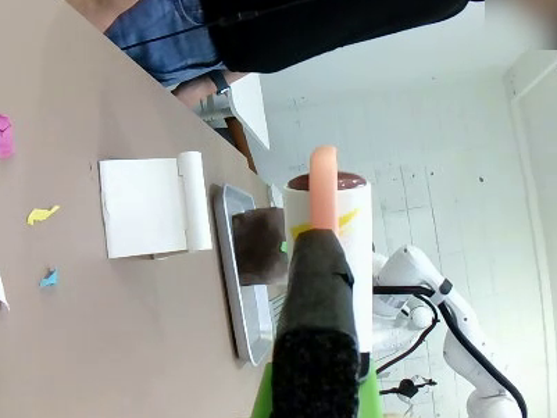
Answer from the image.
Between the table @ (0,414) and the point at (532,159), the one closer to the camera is the table @ (0,414).
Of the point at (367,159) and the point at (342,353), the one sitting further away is the point at (367,159).
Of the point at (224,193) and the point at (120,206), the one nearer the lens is the point at (120,206).
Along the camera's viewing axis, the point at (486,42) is 3.64 m out.
